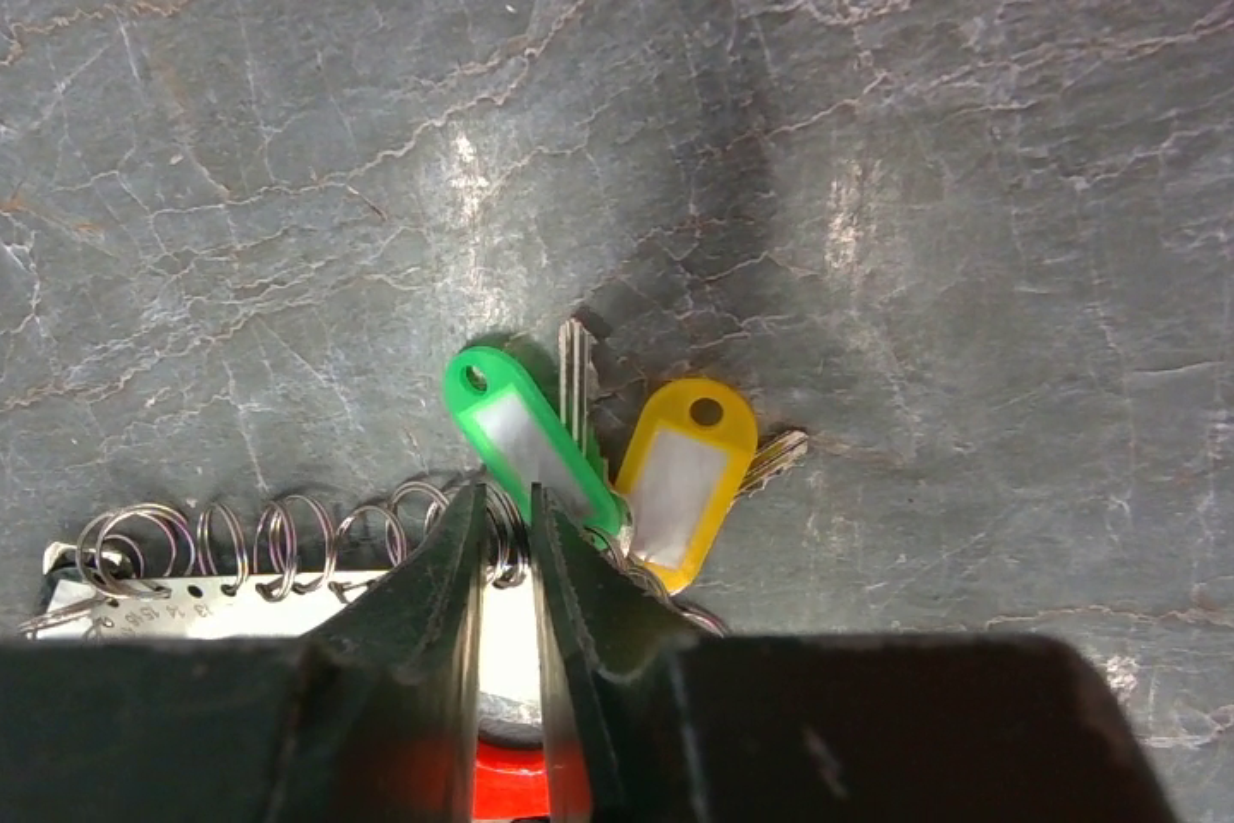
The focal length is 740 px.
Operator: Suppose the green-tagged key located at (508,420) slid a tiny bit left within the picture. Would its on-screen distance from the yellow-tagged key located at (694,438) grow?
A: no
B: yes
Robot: B
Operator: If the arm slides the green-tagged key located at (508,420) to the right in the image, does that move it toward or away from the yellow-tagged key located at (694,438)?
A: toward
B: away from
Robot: A
